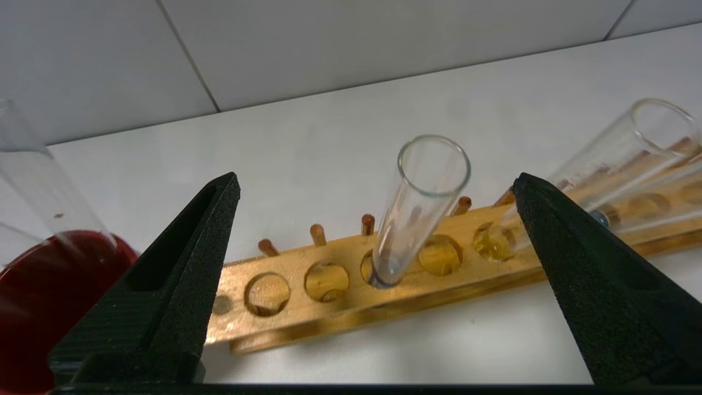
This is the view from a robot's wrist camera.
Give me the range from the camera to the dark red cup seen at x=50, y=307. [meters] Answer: 0.199 meters
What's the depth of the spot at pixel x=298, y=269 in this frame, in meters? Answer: 0.178 meters
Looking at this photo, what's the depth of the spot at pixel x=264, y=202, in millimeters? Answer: 296 millimeters
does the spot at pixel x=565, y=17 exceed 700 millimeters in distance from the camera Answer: no
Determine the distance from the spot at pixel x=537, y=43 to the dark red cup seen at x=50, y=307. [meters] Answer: 0.443 meters
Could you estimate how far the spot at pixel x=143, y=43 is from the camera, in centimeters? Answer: 26.3 centimeters
